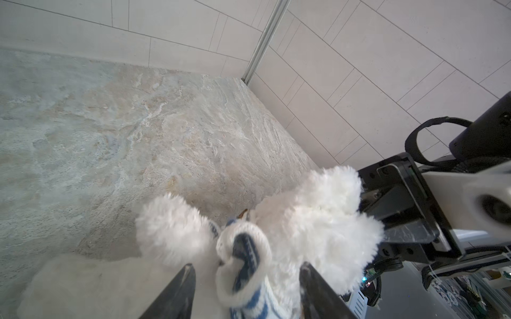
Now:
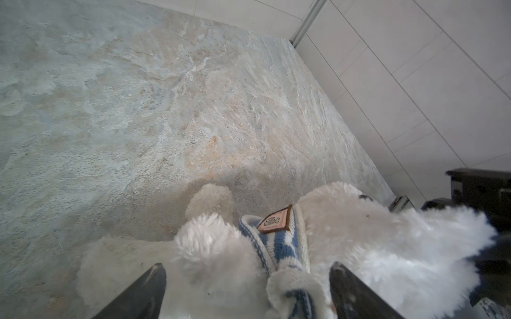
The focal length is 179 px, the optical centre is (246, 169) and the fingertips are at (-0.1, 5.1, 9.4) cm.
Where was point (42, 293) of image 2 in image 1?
out of view
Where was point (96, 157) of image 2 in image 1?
[45, 217]
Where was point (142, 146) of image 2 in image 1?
[97, 197]
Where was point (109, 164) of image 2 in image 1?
[61, 222]
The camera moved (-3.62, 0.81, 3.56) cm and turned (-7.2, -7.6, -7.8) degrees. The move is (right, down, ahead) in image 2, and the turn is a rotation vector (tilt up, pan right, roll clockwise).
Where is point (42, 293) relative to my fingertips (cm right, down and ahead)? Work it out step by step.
Match in image 1: out of view, so can't triangulate
Depth ≈ 17.4 cm
Right of the camera ≈ -20.0 cm
Down from the camera ≈ 11.3 cm
Offset = (right, down, depth) − fingertips = (-20.0, 11.3, 17.4) − (-0.1, 5.1, 9.4) = (-19.9, 6.2, 8.0) cm
Between the fingers? no
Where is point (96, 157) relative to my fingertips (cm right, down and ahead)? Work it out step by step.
Match in image 1: (45, 217)
Lens distortion: small, but non-square pixels can throw off triangulation
Depth ≈ 24.6 cm
Right of the camera = (x − centre x) × depth ÷ focal length = (96 − 246) × 24.6 ÷ 179 = -20.6 cm
Down from the camera = (y − centre y) × depth ÷ focal length = (157 − 169) × 24.6 ÷ 179 = -1.6 cm
Offset = (right, down, depth) − fingertips = (-20.6, -1.6, 24.6) − (-0.1, 5.1, 9.4) = (-20.5, -6.7, 15.2) cm
Between the fingers? no
